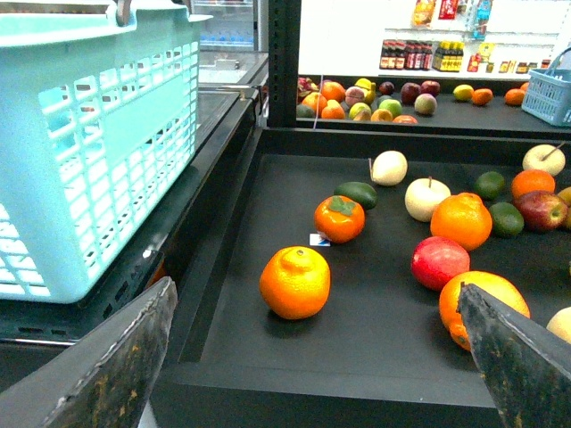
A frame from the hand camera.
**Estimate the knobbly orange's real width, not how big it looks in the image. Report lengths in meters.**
0.098 m

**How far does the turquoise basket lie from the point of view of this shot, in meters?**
0.264 m

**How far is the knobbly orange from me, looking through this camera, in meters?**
0.466 m

